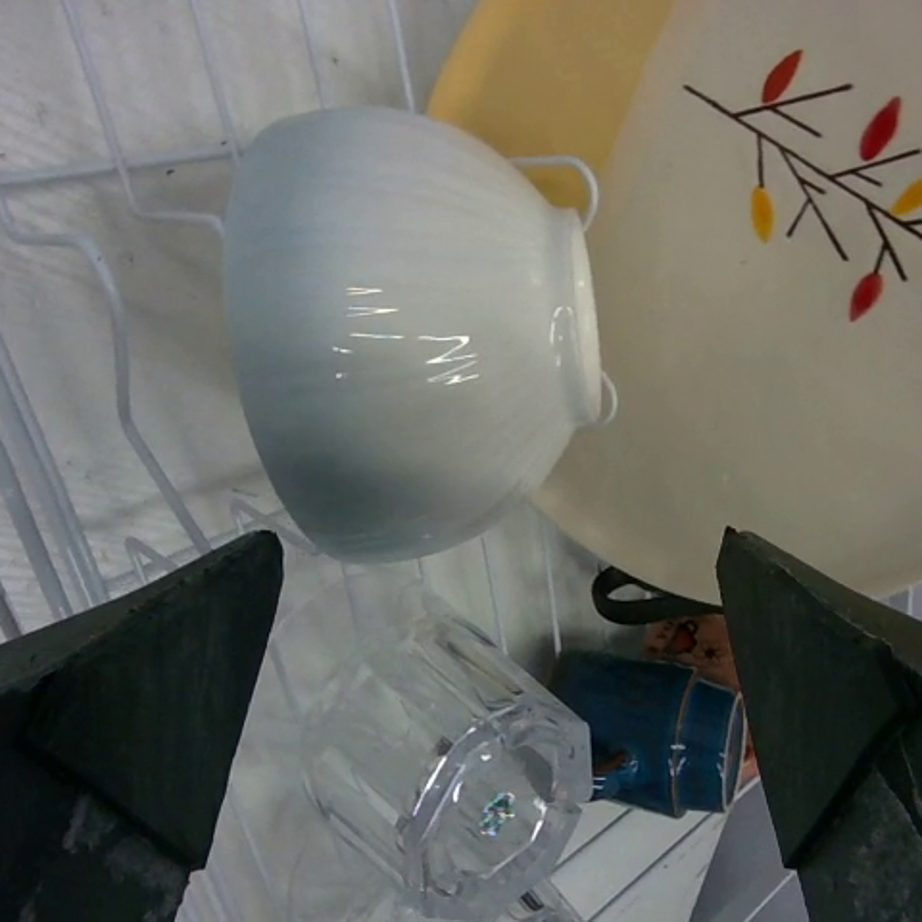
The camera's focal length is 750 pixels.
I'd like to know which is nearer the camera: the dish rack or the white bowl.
white bowl
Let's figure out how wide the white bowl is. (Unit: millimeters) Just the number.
81
